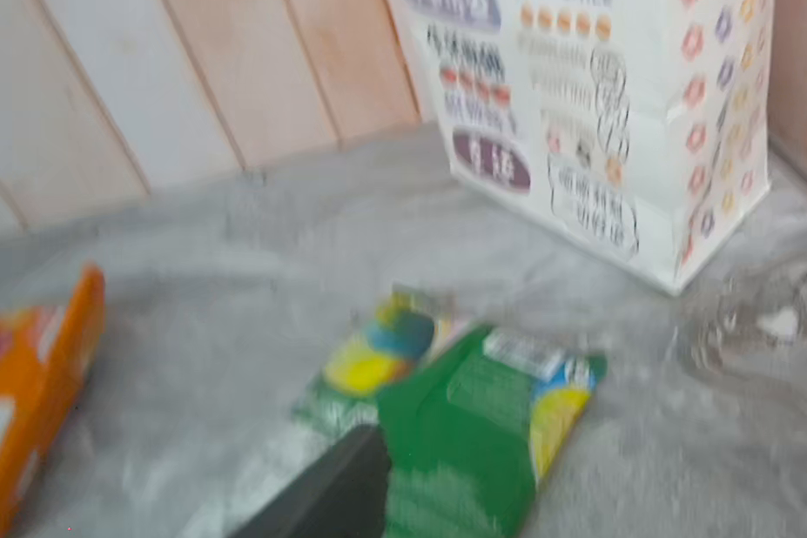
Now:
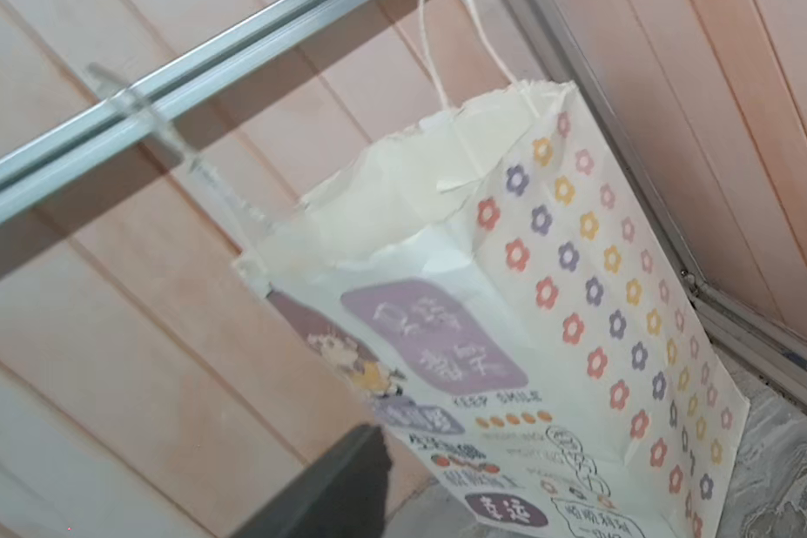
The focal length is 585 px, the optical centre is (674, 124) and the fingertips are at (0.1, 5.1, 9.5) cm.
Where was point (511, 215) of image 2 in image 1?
out of view
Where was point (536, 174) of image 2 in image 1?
out of view
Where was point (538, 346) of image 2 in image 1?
out of view
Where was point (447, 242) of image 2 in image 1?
out of view
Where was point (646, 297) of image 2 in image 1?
out of view
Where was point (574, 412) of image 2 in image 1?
[644, 27]
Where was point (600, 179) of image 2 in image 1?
out of view
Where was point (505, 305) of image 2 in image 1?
out of view
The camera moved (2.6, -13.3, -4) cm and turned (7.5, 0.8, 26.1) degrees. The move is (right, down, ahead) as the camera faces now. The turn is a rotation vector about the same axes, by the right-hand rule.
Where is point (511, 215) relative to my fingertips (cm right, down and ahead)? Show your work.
Match in image 1: out of view, so can't triangulate
Depth by eye ≈ 27.6 cm
Right of the camera ≈ -7.7 cm
Down from the camera ≈ 4.0 cm
From the fingertips = (right, down, depth) - fingertips = (-7.7, 4.0, 27.6) - (0.1, 5.1, 9.5) = (-7.8, -1.1, 18.1) cm
If I closed now, would that point be between the fingertips? no
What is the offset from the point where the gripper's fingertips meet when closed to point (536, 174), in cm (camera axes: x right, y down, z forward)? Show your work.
Match in image 1: out of view, so can't triangulate
Depth by eye ≈ 29.3 cm
Right of the camera ≈ -6.9 cm
Down from the camera ≈ 2.3 cm
From the fingertips = (right, down, depth) - fingertips = (-6.9, 2.3, 29.3) - (0.1, 5.1, 9.5) = (-7.0, -2.8, 19.8) cm
If I closed now, would that point be between the fingertips? no
